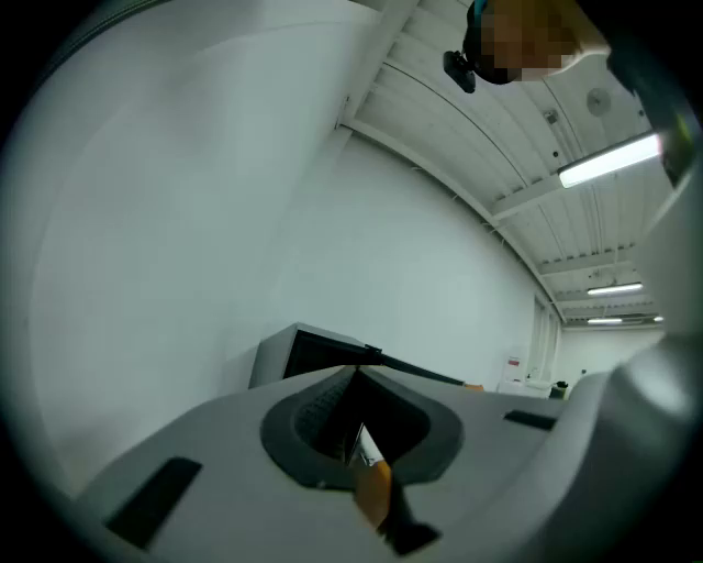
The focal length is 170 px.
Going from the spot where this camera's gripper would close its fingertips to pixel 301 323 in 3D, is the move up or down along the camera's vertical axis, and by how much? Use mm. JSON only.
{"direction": "down", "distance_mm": 205}

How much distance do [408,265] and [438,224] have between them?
2.071 feet

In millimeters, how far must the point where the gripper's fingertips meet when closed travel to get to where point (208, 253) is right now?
645

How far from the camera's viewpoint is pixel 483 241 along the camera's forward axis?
177.6 centimetres

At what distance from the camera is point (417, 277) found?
1.33 meters

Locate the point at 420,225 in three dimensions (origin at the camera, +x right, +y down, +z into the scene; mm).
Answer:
(614, -514, 1418)

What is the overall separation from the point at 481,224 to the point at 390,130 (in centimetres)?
162.2

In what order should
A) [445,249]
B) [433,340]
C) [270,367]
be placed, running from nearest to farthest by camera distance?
1. [270,367]
2. [433,340]
3. [445,249]

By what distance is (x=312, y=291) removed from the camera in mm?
1047

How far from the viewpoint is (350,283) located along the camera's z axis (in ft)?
3.73

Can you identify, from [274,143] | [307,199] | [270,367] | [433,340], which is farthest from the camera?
[433,340]

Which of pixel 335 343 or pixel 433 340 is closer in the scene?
pixel 335 343

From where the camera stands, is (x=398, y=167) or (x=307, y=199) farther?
(x=398, y=167)

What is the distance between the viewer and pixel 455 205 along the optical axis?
1665 mm

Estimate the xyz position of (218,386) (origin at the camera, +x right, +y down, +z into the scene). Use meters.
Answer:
(-0.759, 0.589, 0.687)

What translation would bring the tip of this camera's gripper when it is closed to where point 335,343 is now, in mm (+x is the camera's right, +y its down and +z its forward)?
(-86, 221, 598)

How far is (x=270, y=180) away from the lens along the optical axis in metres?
0.70

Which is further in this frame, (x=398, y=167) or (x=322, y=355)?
(x=398, y=167)

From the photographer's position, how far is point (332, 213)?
115.8 centimetres

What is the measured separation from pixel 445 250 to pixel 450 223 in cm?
35.9

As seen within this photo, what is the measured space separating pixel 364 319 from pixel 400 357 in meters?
0.44

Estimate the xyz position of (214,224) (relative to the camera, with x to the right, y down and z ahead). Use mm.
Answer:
(-475, -196, 456)

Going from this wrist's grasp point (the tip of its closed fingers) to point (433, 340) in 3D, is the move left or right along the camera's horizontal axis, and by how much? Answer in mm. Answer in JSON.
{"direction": "right", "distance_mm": 685}

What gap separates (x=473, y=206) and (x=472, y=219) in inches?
7.14

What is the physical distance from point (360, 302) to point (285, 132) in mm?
1096

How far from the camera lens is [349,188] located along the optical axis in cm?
123.5

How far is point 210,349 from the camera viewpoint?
1.934ft
